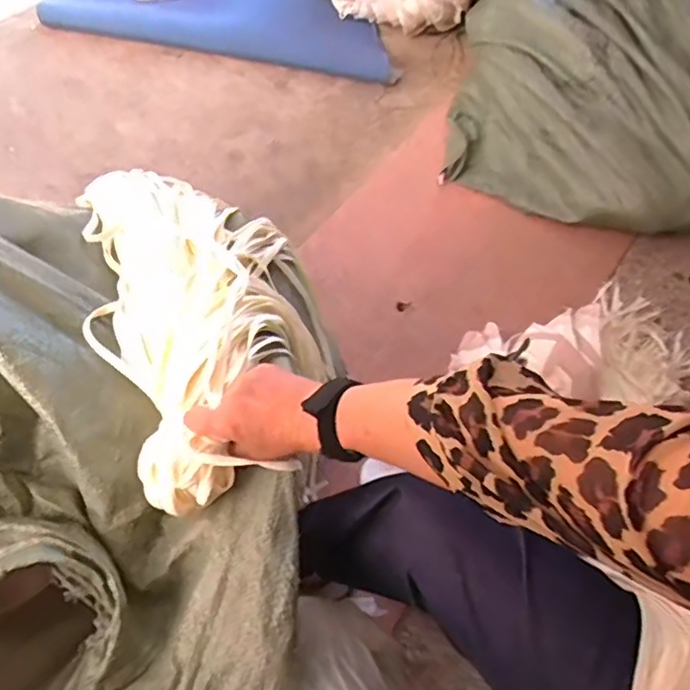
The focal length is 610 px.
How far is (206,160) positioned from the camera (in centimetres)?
126.1

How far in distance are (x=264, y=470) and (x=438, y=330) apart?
0.649 metres

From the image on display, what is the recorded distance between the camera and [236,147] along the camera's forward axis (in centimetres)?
129.0

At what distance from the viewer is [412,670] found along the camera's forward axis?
0.822 metres

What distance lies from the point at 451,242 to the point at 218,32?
861mm

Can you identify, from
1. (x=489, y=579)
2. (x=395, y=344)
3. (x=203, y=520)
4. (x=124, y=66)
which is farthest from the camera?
(x=124, y=66)

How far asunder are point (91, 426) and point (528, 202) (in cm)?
102.0

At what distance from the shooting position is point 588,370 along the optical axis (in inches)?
33.99

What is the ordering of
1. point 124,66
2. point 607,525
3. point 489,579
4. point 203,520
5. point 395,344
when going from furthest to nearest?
point 124,66 > point 395,344 > point 203,520 > point 489,579 > point 607,525

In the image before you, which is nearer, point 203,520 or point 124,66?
point 203,520

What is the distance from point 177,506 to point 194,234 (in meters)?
0.299

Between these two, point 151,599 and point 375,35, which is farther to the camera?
point 375,35

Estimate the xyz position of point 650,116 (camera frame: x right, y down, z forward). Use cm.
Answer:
(59.9, -44.6, 118.7)

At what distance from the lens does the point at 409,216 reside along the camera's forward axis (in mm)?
1192

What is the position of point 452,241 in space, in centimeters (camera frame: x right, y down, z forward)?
(21.3, -20.3, 120.1)

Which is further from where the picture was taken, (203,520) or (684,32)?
(684,32)

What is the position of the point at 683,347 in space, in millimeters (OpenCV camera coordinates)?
(634, 5, 1123)

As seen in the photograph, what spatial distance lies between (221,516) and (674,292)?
1.042 metres

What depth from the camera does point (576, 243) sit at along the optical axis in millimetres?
1196

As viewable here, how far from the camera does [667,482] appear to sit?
0.832 feet

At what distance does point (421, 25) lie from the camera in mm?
1457

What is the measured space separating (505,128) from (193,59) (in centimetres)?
72.2

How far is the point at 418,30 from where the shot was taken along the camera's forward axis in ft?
4.826
